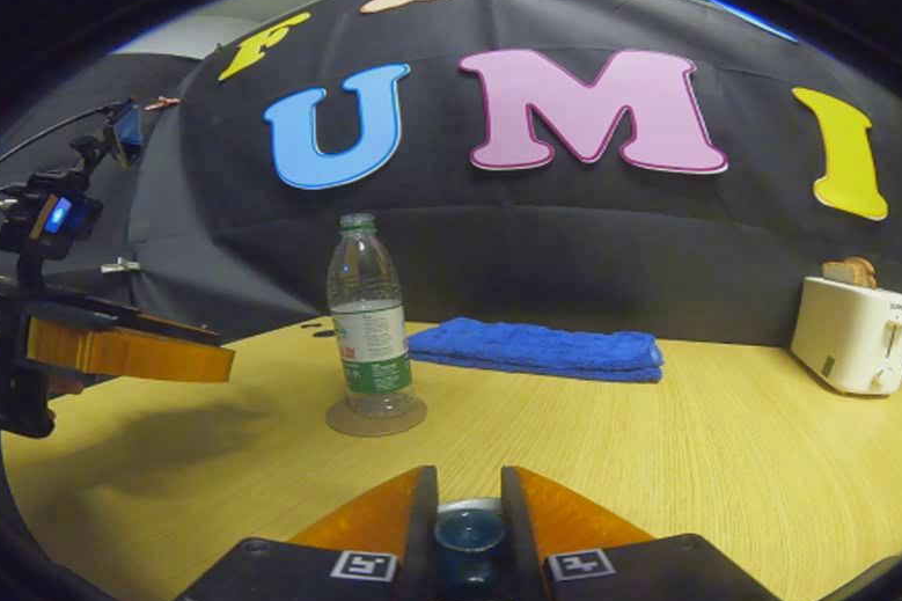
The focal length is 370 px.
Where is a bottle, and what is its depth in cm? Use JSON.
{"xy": [364, 290], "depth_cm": 31.9}
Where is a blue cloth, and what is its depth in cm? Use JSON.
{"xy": [513, 347], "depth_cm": 51.6}
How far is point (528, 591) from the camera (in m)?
0.063
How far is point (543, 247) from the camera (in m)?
0.560
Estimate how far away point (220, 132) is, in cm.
63.5
